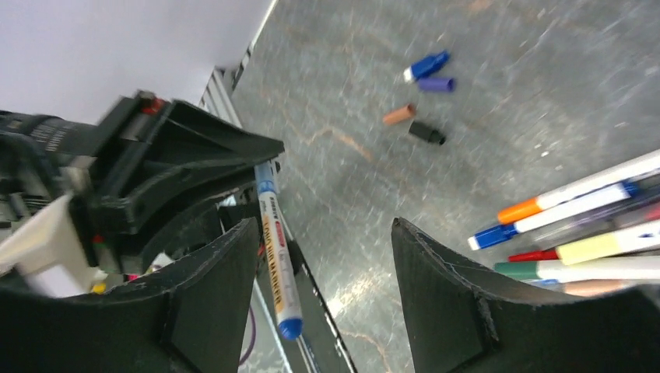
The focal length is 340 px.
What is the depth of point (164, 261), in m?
0.378
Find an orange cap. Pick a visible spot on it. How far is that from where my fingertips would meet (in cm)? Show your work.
Where the fingertips would meet: at (324, 225), depth ≈ 15.0 cm
Orange cap: at (525, 209), depth ≈ 24.4 cm
Forward = object depth - fingertip depth = 24.4 - 15.0 = 9.4 cm
Right of the fingertips ≈ 14.6 cm
Down from the fingertips ≈ -0.1 cm
Distance = sqrt(forward^2 + right^2 + down^2) = sqrt(9.4^2 + 14.6^2 + (-0.1)^2) = 17.4 cm
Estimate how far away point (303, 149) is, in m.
0.443
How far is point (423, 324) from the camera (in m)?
0.100
